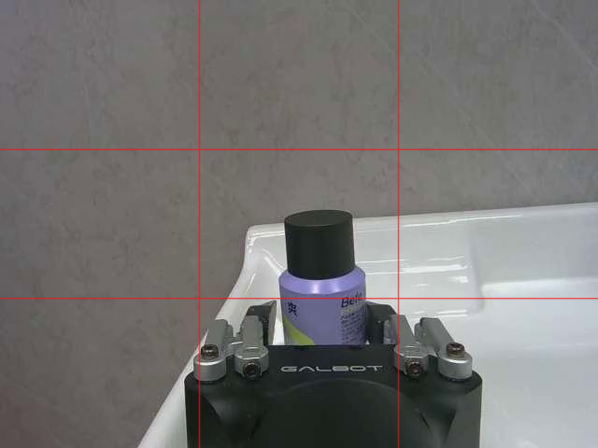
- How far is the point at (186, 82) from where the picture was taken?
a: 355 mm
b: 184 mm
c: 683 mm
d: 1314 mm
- a
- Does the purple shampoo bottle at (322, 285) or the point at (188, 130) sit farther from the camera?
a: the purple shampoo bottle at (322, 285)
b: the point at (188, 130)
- b
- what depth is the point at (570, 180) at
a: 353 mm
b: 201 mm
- a
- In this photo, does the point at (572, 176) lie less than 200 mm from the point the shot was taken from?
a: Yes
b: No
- b
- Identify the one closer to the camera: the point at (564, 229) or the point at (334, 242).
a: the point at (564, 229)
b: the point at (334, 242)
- b
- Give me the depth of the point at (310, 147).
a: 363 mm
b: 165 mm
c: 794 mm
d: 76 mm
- a
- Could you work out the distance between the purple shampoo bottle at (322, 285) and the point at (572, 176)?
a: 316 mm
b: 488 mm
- a
